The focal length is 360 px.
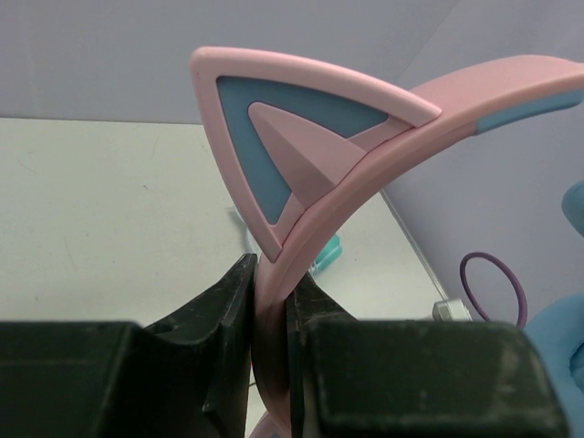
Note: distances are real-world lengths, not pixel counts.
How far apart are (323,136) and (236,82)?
0.023 meters

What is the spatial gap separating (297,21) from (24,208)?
0.593 m

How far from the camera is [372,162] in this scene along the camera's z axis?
0.269 feet

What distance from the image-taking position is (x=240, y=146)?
0.277 ft

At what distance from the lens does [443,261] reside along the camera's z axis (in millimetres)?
901

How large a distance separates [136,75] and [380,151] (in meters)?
0.709

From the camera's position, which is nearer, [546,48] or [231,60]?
[231,60]

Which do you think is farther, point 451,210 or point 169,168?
point 451,210

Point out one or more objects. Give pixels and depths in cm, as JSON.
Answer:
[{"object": "pink headband", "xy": [274, 302], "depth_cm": 10.4}, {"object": "cat ear", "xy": [283, 155], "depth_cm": 8.5}]

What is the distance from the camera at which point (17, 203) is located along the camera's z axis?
22.19 inches

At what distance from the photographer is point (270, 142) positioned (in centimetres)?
8.4

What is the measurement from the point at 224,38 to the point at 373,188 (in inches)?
27.29

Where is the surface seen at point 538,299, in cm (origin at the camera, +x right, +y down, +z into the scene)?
(52.7, 16.1, 73.6)

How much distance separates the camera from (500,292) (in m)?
0.796

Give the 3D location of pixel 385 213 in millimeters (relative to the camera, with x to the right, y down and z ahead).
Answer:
(260, -22, 929)

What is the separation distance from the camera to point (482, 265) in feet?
2.698

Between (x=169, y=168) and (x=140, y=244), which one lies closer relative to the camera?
(x=140, y=244)

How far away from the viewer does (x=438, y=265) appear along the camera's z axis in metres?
0.914
